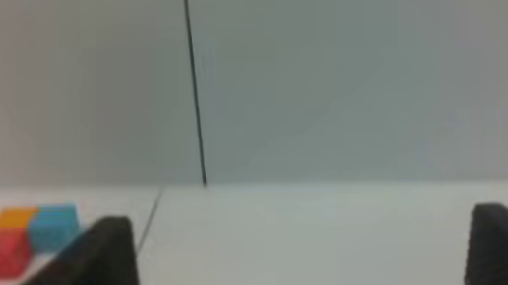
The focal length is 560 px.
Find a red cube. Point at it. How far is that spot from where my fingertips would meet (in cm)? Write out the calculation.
Where the fingertips would meet: at (296, 241), depth ≈ 12.0 cm
Red cube: at (4, 251), depth ≈ 55.9 cm
Forward = object depth - fingertip depth = 55.9 - 12.0 = 43.9 cm
Right of the fingertips ≈ -26.9 cm
Down from the fingertips ≈ 12.2 cm
Straight-line distance = √(forward² + right² + down²) = √(43.9² + (-26.9)² + 12.2²) = 52.9 cm
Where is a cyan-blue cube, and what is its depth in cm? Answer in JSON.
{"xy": [54, 228], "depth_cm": 60.1}
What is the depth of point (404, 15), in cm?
62.7
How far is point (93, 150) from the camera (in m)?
0.710
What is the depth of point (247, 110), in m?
0.682
